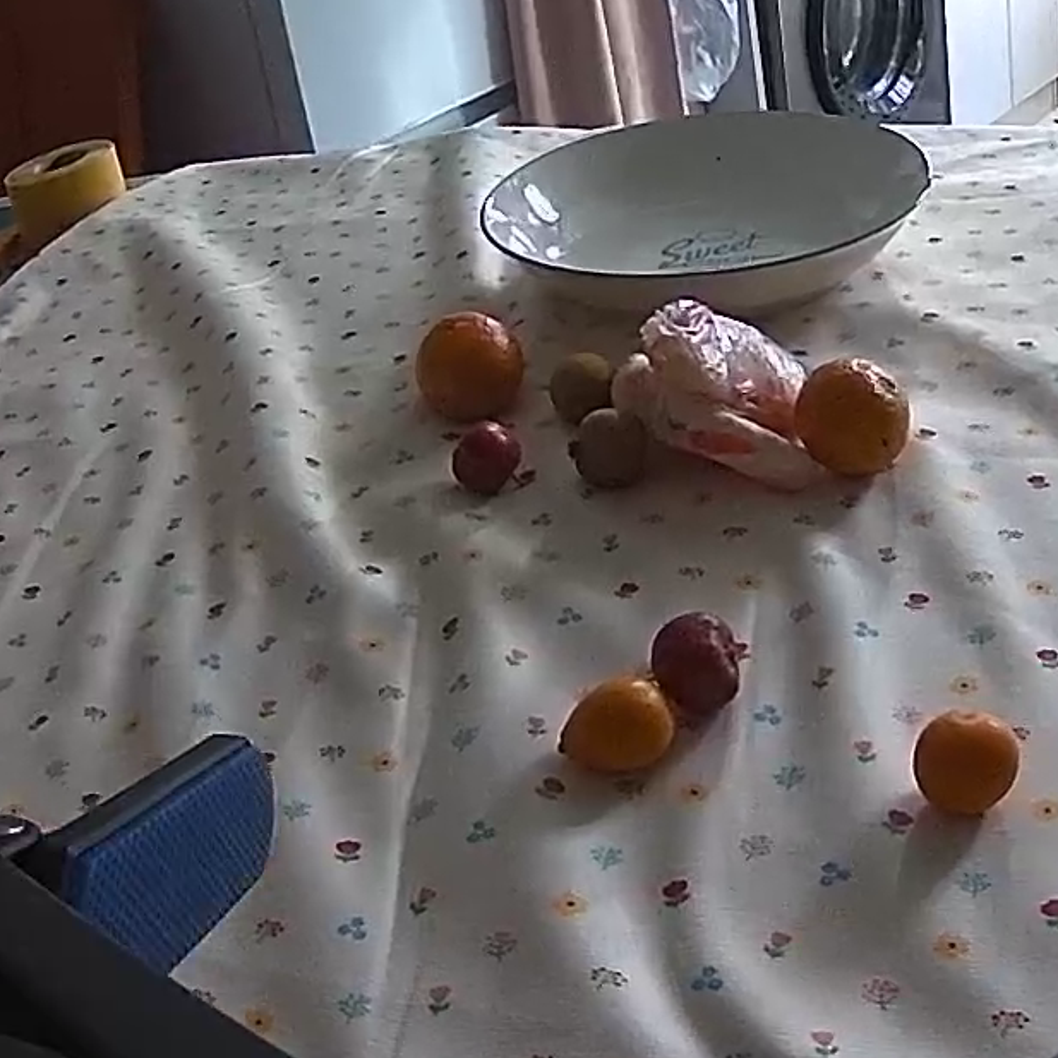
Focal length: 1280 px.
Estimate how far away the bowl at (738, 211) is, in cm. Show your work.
Real size ≈ 19.3 cm
Opposite edges: (480, 213), (909, 213)
Size in pixels = 909 − 480 = 429 px
Depth = focal length × real size ÷ size in pixels = 1280 × 19.3 ÷ 429 = 57.6 cm
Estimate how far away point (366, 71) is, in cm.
130.8
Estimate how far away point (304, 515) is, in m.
0.42
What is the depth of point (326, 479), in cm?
45.6
